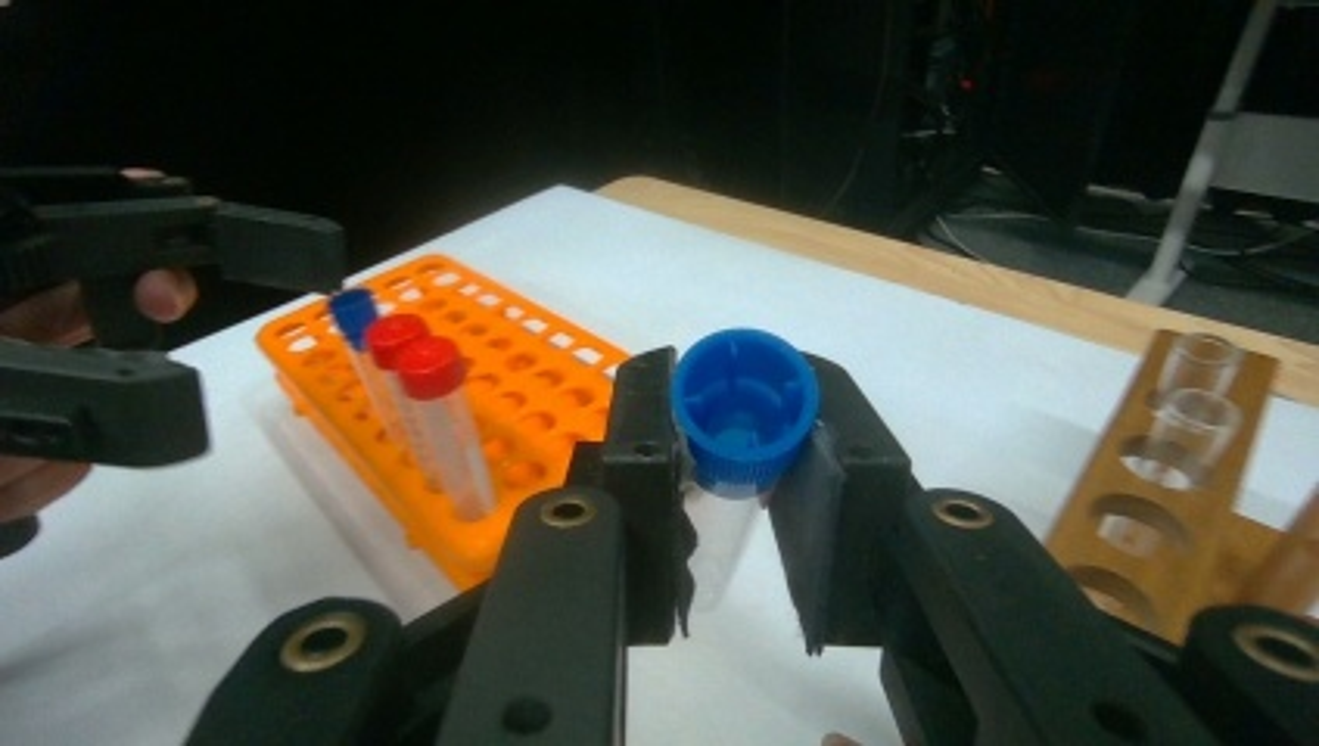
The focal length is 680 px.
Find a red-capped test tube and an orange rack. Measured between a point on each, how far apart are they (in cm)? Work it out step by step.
Red-capped test tube: at (433, 368), depth ≈ 20.5 cm
Orange rack: at (542, 365), depth ≈ 32.9 cm
Offset across the image ≈ 1.2 cm
Depth offset = 32.9 - 20.5 = 12.4 cm
Straight-line distance = sqrt(offset across the image^2 + depth offset^2) = sqrt(1.2^2 + 12.4^2) = 12.5 cm
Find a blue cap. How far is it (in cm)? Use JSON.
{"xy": [356, 312], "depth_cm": 23.6}
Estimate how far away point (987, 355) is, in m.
0.379
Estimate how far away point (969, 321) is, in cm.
40.8
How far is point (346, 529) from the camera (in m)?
0.317
